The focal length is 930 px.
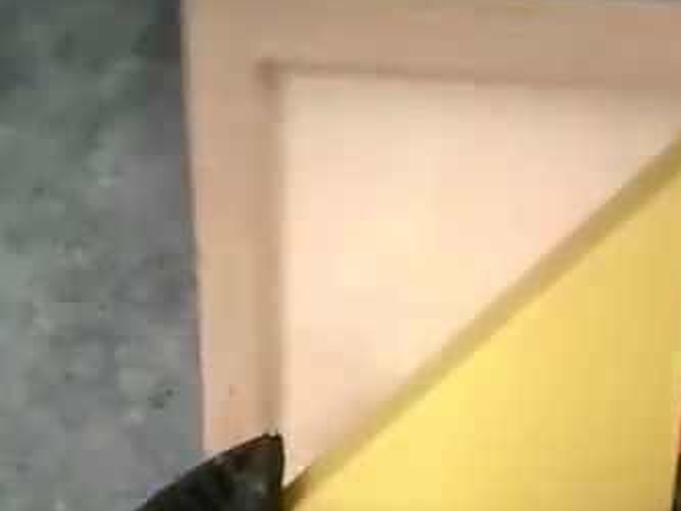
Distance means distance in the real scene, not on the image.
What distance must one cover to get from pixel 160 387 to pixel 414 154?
60 mm

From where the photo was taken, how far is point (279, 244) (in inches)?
5.71

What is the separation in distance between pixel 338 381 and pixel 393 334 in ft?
0.043

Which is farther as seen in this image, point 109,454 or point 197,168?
point 109,454

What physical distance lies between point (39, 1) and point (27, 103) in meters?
0.015

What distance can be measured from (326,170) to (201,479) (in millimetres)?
52

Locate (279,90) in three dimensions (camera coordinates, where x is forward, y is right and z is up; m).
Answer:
(0.137, -0.009, 0.024)

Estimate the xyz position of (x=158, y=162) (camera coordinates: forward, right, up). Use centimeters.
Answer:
(14.5, -2.8, 1.4)

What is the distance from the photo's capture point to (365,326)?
0.151m

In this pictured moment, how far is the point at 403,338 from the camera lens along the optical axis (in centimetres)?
15.2

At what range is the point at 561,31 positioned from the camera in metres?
0.131

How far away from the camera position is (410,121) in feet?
0.457

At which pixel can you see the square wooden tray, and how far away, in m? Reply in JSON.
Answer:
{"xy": [221, 238], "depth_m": 0.141}

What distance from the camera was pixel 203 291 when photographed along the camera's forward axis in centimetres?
14.6

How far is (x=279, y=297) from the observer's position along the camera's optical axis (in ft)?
0.489

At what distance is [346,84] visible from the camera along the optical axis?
0.137m

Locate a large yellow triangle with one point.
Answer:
[540, 465]

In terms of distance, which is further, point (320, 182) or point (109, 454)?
point (109, 454)

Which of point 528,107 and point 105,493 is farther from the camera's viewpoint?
point 105,493
